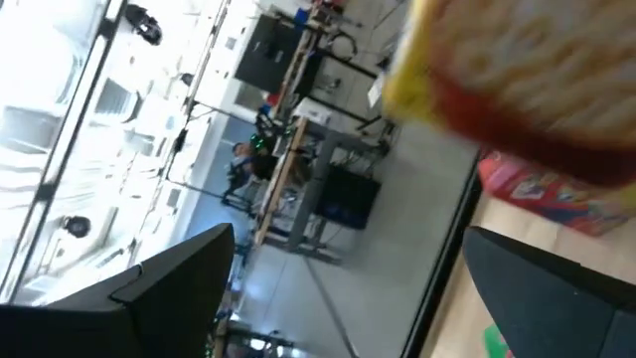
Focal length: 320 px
Prompt: how far ahead of the gripper tips is the red carton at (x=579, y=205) along its axis
Give it in cm. Format: JSON
Response: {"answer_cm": 15.5}

Prompt: Which way must you shift to be aligned with the red carton: left or right? Format: JSON
Response: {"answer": "right"}

